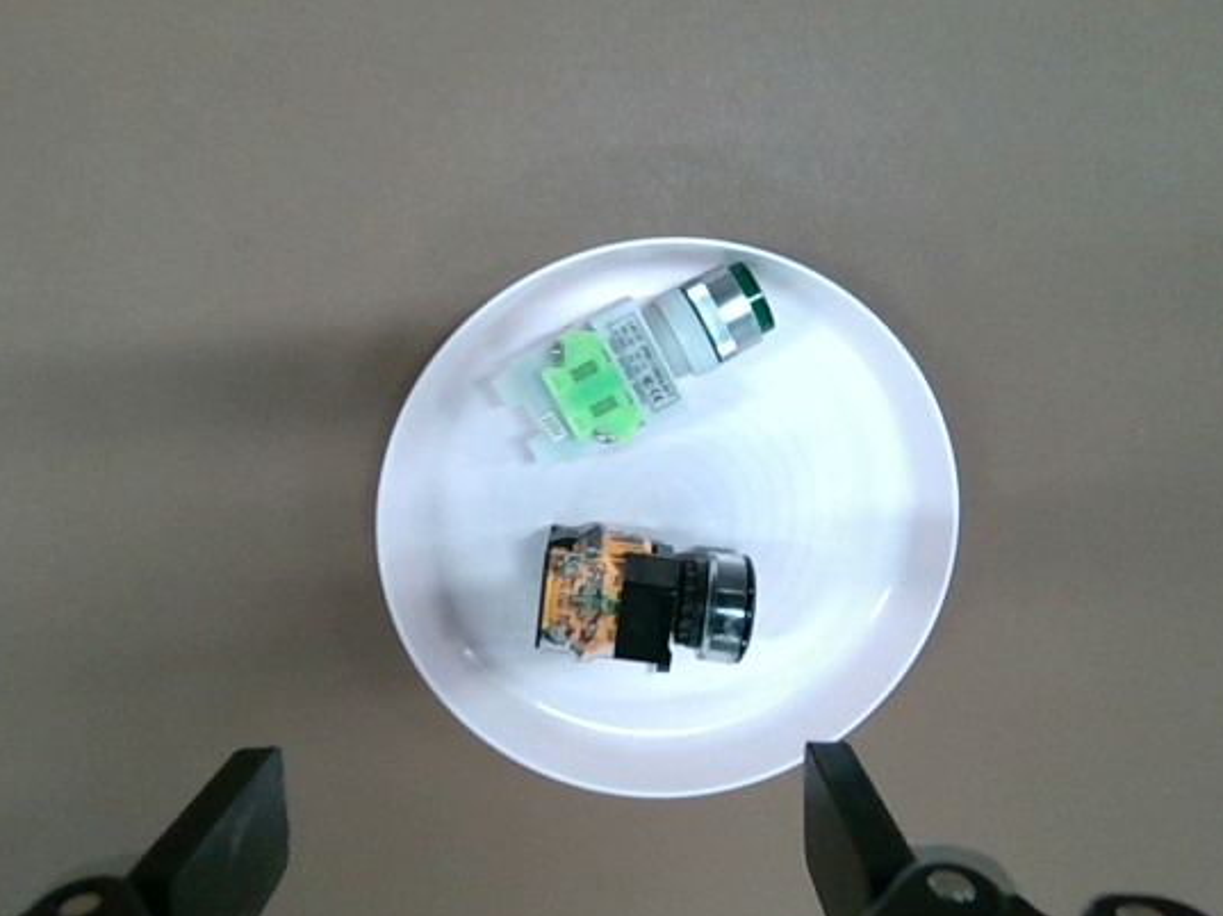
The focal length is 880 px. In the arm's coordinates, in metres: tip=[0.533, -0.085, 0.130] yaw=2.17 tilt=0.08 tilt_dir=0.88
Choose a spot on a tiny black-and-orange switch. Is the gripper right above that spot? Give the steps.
Tiny black-and-orange switch: pixel (638, 602)
Where the gripper would land: (554, 563)
Error right in the picture ≈ 0.026 m
Error up in the picture ≈ -0.013 m
Picture right, in the arm's axes = (cos(yaw), sin(yaw)) = (cos(2.17), sin(2.17)) = (-0.564, 0.826)
Picture up, in the arm's axes = (-sin(yaw), cos(yaw)) = (-0.826, -0.564)
Move = error right × picture right + error up × picture up = 0.026 × (-0.564, 0.826) + (-0.013) × (-0.826, -0.564) = (-0.004, 0.029) m
Goal = tip + move = (0.533, -0.085) + (-0.004, 0.029) = (0.529, -0.056) m
Length of the move = √((-0.004)² + 0.029²) = 0.029 m
Lined up (within 0.02 m)? 0.029 ≥ 0.02, so no
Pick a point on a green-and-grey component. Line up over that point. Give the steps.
Green-and-grey component: pixel (634, 367)
Where the gripper would land: (554, 563)
Error right in the picture ≈ 0.025 m
Error up in the picture ≈ 0.060 m
Picture right, in the arm's axes = (cos(yaw), sin(yaw)) = (cos(2.17), sin(2.17)) = (-0.564, 0.826)
Picture up, in the arm's axes = (-sin(yaw), cos(yaw)) = (-0.826, -0.564)
Move = error right × picture right + error up × picture up = 0.025 × (-0.564, 0.826) + 0.060 × (-0.826, -0.564) = (-0.064, -0.013) m
Goal = tip + move = (0.533, -0.085) + (-0.064, -0.013) = (0.469, -0.098) m
Length of the move = √((-0.064)² + (-0.013)²) = 0.065 m
Lined up before moving (within 0.02 m)? 0.065 ≥ 0.02, so no
